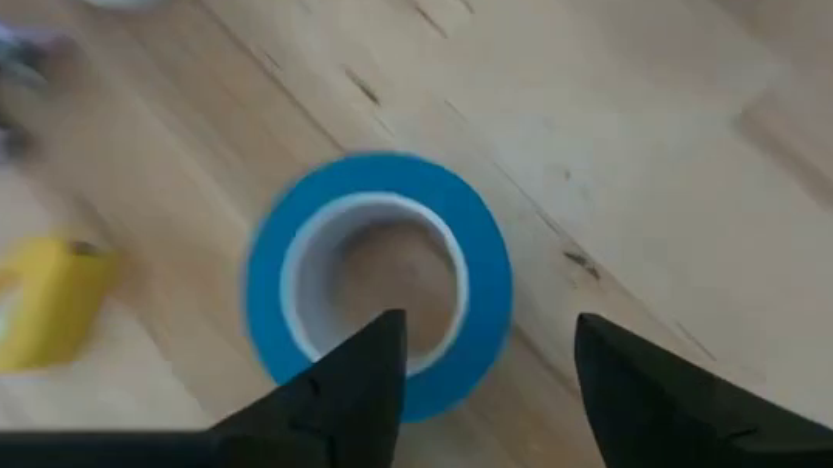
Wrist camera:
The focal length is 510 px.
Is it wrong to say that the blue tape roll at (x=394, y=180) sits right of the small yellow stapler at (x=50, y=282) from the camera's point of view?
no

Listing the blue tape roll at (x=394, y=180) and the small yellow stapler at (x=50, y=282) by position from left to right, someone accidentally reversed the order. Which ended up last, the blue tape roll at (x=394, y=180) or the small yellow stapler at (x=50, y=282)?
the small yellow stapler

